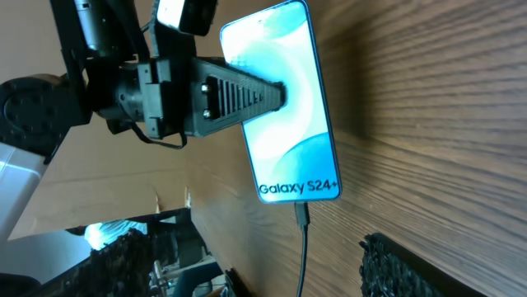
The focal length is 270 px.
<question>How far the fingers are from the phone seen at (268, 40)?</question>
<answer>16.2 centimetres.</answer>
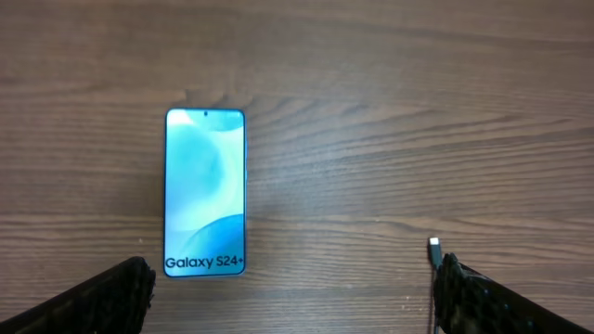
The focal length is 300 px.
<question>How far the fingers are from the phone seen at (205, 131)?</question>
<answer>22.1 centimetres.</answer>
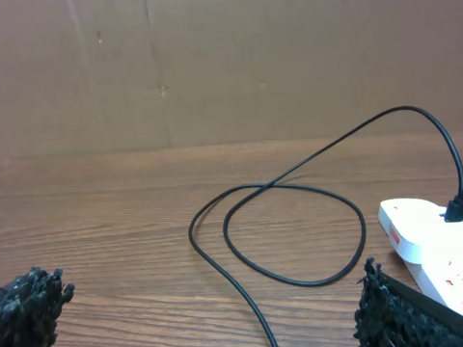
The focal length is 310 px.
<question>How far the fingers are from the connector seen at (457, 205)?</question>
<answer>27.8 centimetres.</answer>
